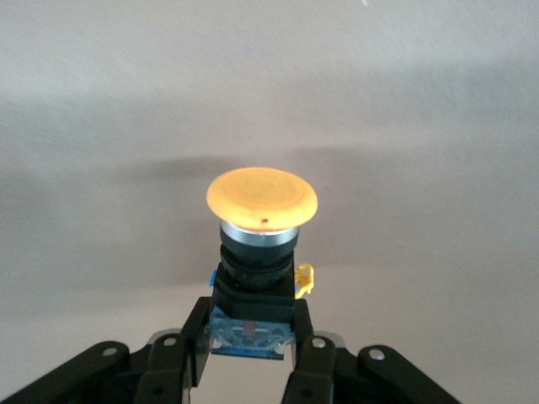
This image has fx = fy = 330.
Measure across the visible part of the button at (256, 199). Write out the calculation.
Actual span: about 3.8 cm
Edge pixels: (206, 199), (317, 199)
Span in pixels = 317 - 206 = 111 px
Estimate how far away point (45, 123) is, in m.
0.191
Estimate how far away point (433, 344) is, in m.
0.251
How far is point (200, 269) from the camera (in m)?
0.226
